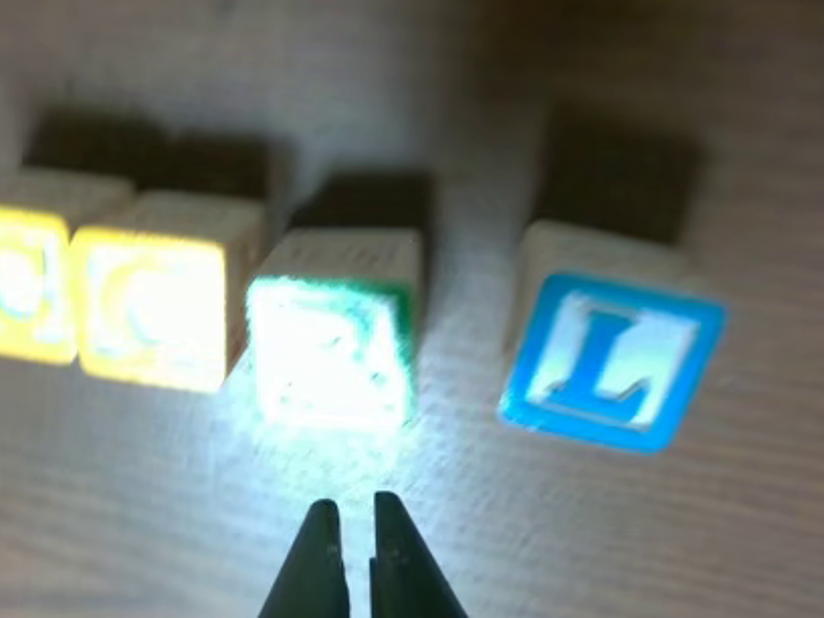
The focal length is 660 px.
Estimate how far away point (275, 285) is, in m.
0.12
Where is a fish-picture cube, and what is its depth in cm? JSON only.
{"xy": [168, 257], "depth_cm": 11.7}
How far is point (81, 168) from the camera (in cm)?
14.6
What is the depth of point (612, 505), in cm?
15.8
